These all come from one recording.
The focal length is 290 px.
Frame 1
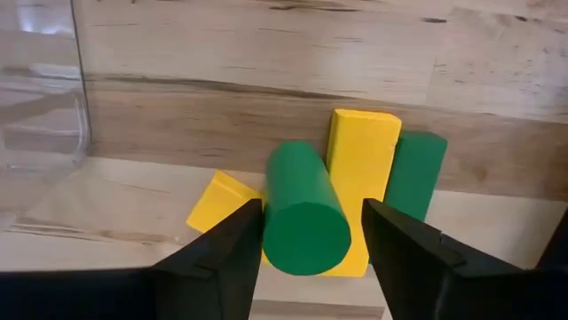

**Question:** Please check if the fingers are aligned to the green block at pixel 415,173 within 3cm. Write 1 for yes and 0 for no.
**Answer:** 0

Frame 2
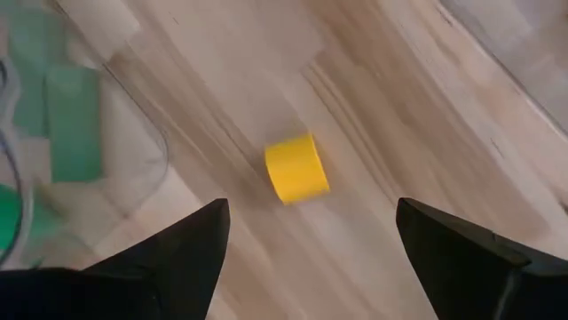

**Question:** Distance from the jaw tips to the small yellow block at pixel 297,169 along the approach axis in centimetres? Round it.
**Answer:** 6

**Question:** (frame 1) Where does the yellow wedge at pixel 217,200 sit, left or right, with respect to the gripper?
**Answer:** left

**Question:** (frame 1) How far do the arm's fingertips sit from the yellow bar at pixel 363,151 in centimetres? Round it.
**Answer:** 4

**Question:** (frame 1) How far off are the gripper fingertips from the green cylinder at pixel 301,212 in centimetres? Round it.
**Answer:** 2

